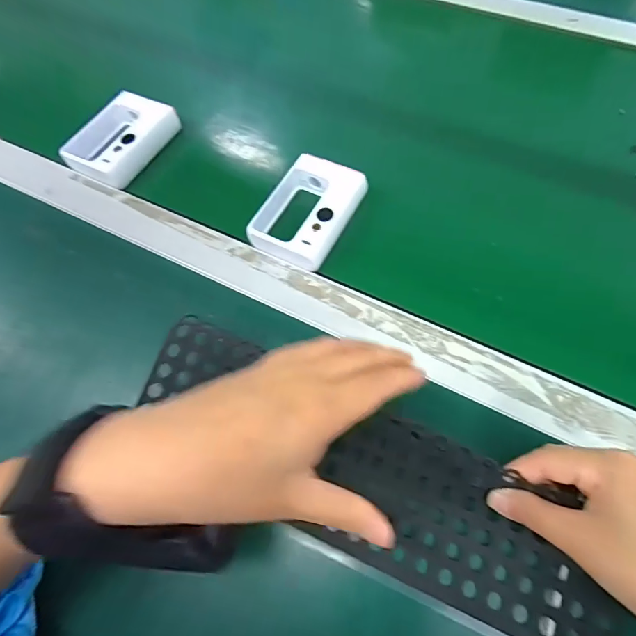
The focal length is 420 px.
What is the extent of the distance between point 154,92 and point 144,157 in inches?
28.61

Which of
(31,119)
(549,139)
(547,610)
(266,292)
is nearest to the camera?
(547,610)

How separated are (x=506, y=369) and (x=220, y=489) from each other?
0.213 meters

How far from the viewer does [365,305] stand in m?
0.326

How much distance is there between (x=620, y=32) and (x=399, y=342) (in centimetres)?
44.1

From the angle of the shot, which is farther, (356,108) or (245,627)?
(356,108)

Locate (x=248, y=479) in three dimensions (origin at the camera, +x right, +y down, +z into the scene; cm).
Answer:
(-2.7, 6.4, 17.3)

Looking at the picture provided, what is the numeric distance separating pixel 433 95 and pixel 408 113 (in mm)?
56

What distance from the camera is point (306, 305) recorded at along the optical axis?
327mm

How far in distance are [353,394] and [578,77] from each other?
69.4 centimetres

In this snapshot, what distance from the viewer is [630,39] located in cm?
42.7

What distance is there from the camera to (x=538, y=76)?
2.135 ft

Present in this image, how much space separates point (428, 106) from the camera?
2.538 ft

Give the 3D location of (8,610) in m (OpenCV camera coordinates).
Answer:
(-0.156, 0.148, 0.232)

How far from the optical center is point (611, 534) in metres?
0.200

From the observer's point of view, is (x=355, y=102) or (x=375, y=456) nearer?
(x=375, y=456)

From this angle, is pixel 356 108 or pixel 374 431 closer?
pixel 374 431

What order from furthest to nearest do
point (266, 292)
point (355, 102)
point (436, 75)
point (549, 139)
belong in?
point (355, 102)
point (436, 75)
point (549, 139)
point (266, 292)

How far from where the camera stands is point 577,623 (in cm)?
23.0

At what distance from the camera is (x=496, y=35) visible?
0.664m

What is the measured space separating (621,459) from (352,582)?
18.3cm

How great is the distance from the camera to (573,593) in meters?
0.239

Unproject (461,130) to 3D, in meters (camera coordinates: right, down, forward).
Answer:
(0.271, -0.352, 0.761)
